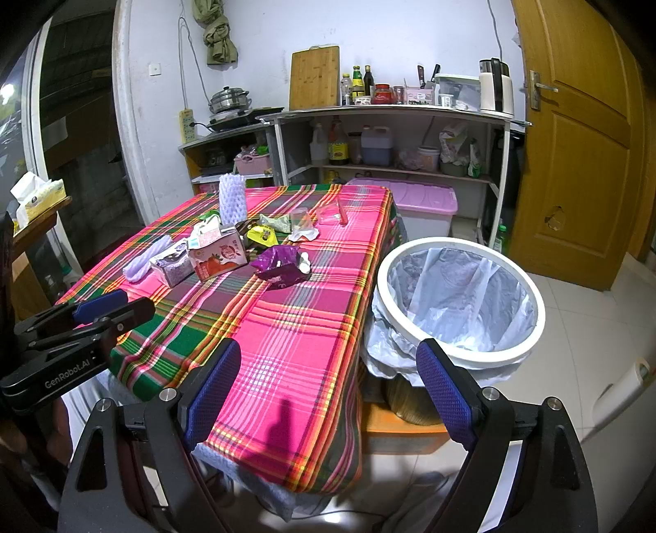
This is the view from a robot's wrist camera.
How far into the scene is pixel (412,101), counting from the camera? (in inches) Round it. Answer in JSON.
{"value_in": 39}
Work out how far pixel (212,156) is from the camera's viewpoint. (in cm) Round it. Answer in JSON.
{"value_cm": 136}
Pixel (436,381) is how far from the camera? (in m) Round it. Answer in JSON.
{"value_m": 0.09}
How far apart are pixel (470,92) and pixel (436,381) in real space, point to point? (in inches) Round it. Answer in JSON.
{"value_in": 49}
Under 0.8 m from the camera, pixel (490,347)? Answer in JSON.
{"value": true}
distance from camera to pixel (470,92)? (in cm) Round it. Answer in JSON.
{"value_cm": 76}
